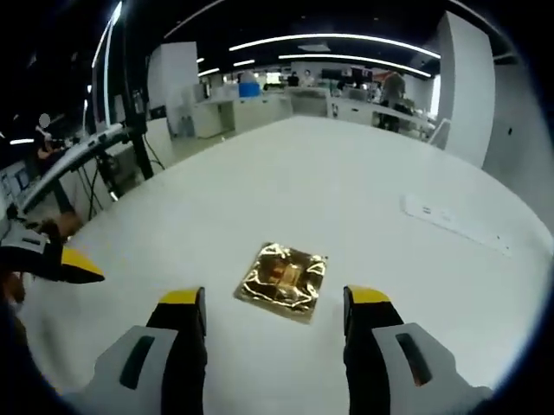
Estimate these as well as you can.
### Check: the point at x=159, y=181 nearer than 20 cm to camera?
Nope.

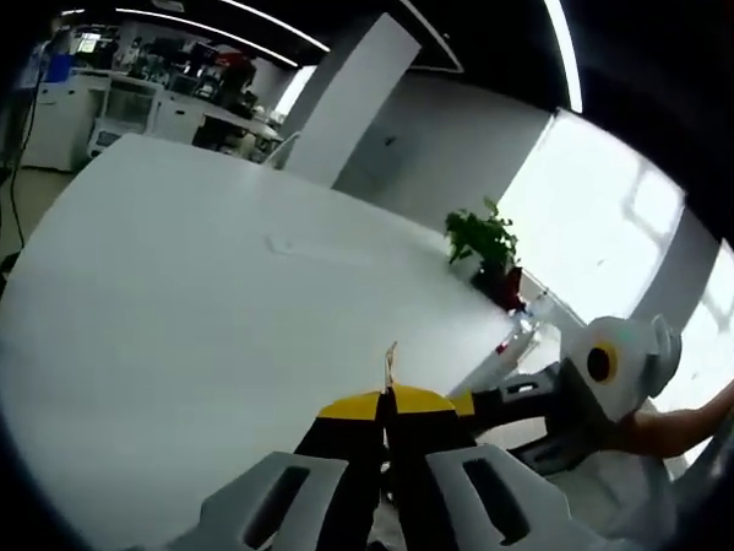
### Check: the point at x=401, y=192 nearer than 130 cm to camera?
Nope.

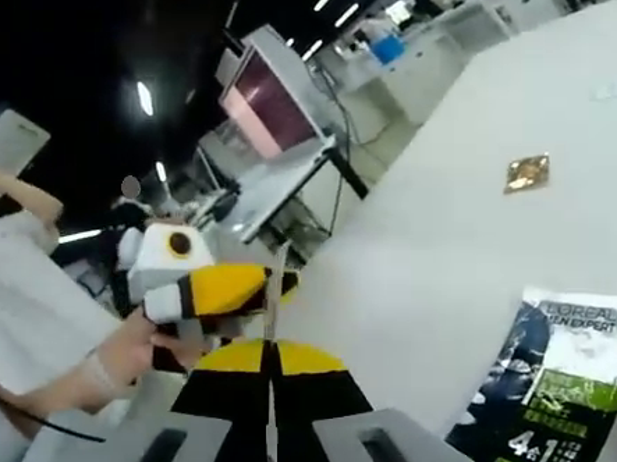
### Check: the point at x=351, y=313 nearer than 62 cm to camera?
Yep.

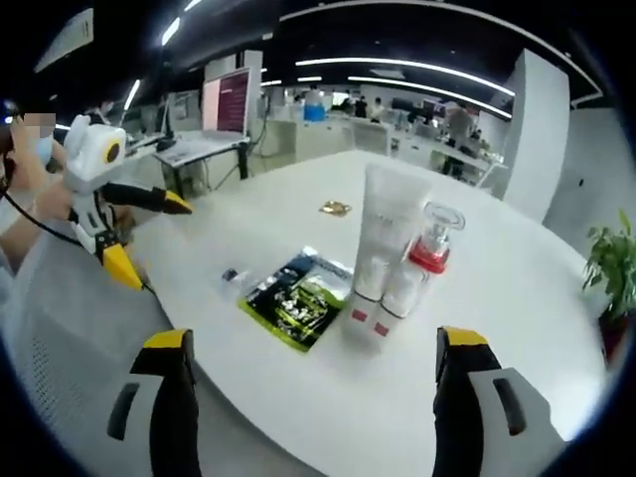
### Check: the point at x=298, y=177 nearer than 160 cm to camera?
Yep.

